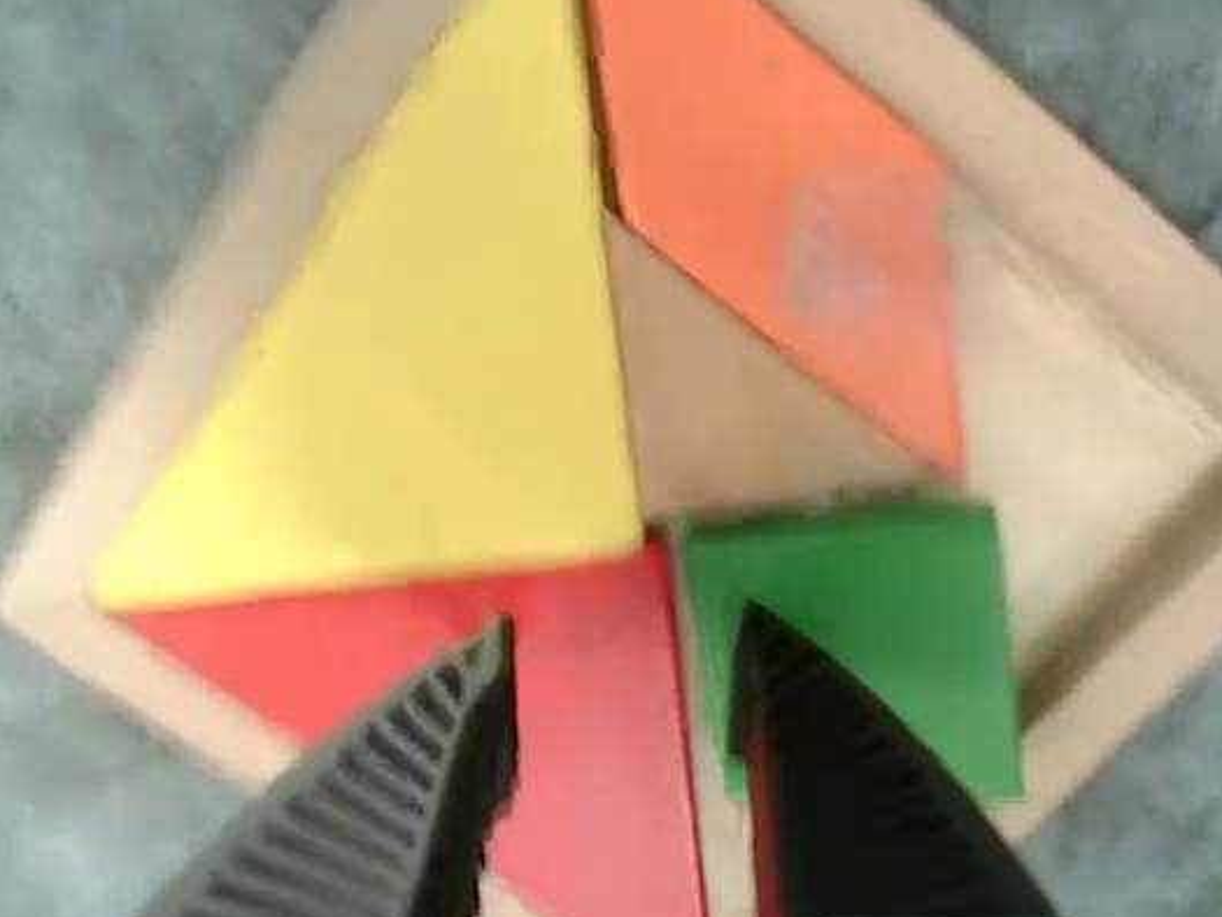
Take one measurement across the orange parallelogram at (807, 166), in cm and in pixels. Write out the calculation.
True size: about 2.4 cm
Opposite edges: (705, 288), (867, 96)
Size in the image = sqrt((867 - 705)^2 + (288 - 96)^2) = 251 px
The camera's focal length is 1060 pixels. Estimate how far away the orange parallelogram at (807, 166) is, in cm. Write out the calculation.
Depth = focal length * true size / size in the image = 1060 * 2.4 / 251 = 10.1 cm
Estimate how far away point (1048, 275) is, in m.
0.105
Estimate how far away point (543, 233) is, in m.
0.111
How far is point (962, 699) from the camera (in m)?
0.124
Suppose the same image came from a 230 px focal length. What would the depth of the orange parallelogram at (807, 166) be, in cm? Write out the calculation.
Depth = focal length * true size / size in the image = 230 * 2.4 / 251 = 2.2 cm
